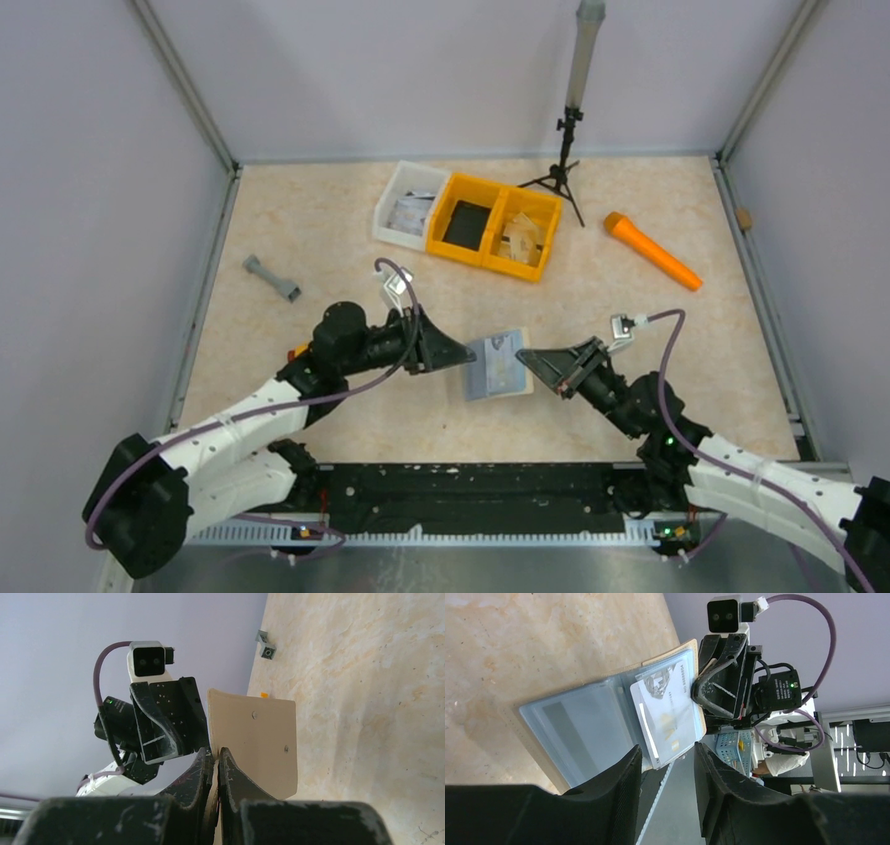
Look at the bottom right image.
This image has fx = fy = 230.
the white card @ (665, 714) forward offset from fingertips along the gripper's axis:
43 millimeters
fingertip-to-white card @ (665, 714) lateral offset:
left: 5 millimeters
